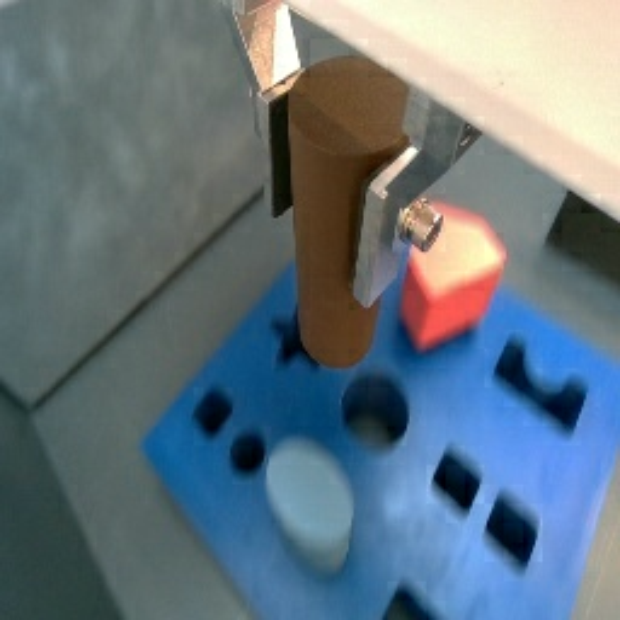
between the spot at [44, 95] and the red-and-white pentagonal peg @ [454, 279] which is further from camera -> Probably the spot at [44, 95].
